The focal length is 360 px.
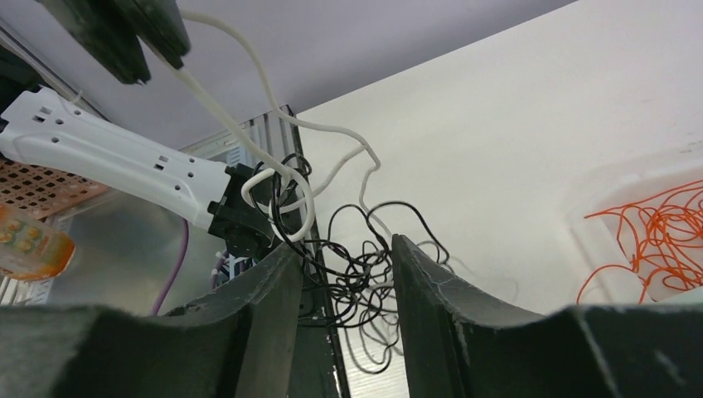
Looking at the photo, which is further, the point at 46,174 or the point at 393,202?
the point at 46,174

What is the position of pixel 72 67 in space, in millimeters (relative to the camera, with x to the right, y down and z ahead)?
(-430, -206, 551)

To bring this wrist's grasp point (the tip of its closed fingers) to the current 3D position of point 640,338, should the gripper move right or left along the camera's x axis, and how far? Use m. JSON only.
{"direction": "right", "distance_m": 0.028}

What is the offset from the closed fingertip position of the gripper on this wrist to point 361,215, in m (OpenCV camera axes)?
(0.017, 0.004, 0.346)

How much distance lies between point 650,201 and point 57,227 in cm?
92.9

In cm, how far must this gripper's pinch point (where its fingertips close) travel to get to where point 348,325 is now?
29.5

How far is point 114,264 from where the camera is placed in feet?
1.917

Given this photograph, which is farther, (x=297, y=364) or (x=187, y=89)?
(x=187, y=89)

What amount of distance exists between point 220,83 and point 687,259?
26.51 inches

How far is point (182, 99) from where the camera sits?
63.5cm

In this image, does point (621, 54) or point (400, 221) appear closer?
point (400, 221)

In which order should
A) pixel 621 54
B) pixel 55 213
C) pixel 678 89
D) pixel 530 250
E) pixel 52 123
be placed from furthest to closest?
pixel 55 213, pixel 621 54, pixel 678 89, pixel 530 250, pixel 52 123

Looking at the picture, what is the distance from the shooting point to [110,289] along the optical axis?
556 millimetres

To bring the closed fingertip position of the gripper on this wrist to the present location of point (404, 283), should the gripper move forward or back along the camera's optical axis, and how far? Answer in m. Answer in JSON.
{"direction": "back", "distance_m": 0.026}

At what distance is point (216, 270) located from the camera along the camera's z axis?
19.93 inches

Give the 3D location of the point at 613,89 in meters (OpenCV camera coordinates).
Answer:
(0.358, -0.149, 0.481)

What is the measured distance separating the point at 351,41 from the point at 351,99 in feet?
0.322

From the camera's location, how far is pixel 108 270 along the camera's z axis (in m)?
0.582

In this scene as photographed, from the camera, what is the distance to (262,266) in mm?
106

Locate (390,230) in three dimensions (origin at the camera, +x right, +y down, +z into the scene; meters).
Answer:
(0.053, 0.040, 0.467)

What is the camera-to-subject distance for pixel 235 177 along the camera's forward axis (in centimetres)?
38.8

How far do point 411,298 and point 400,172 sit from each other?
41.2 cm

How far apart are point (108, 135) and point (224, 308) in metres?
0.351

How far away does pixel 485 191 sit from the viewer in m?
0.456

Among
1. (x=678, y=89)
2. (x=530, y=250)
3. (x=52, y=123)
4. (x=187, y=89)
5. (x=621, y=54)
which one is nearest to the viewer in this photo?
(x=52, y=123)

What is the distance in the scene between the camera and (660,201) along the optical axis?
0.352 metres

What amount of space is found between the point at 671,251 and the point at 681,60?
297mm
